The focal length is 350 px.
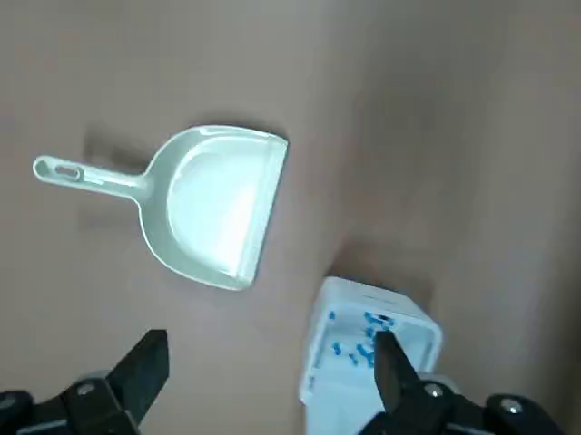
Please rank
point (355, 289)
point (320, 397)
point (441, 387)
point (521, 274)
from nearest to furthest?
point (441, 387) → point (320, 397) → point (355, 289) → point (521, 274)

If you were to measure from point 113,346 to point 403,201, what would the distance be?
502 mm

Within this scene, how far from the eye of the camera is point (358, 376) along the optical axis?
21.12 inches

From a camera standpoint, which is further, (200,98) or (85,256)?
(85,256)

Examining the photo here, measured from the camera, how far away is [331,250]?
52.7cm

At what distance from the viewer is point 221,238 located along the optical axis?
0.526 m

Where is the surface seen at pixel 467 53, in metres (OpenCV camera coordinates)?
(0.243, -0.236, 0.484)

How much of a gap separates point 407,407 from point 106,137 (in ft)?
1.784

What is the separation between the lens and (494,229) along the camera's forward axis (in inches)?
20.42

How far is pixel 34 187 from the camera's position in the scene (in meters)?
0.520

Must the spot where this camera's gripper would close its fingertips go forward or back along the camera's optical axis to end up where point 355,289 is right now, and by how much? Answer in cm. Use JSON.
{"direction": "forward", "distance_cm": 33.0}

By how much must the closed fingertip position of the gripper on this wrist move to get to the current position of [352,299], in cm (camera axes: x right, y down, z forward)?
(8.2, 4.4, 27.5)

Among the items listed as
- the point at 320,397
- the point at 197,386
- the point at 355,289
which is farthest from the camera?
the point at 197,386

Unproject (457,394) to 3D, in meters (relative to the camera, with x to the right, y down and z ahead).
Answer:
(0.046, 0.048, 0.097)

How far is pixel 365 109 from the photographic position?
1.631ft

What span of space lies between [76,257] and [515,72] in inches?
27.35

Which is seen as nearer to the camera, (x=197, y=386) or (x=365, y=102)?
(x=365, y=102)

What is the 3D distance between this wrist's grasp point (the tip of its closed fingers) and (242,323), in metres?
0.409

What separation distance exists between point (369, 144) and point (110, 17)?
0.403 metres

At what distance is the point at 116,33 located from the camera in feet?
1.603

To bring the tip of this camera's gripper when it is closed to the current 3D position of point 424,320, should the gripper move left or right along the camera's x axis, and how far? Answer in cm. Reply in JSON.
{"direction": "right", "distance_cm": 16.7}

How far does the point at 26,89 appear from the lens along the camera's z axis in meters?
0.501

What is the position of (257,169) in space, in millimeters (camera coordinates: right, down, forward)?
(-50, -78, 511)

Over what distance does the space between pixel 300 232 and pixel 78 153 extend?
347 mm

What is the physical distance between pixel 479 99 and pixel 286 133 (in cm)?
27.7

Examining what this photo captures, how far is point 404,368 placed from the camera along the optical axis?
0.108 meters
